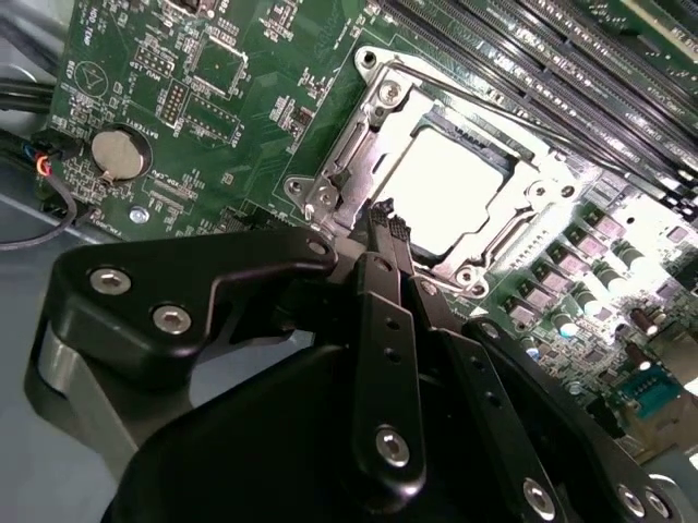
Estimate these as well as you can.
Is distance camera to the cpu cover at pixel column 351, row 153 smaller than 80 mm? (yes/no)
No.
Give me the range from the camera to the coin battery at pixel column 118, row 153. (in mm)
166 mm.
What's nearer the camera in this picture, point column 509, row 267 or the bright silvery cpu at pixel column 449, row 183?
The bright silvery cpu at pixel column 449, row 183.
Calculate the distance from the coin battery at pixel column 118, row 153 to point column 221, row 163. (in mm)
39 mm.
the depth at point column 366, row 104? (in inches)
6.1 in.
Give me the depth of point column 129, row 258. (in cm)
8.0 cm.
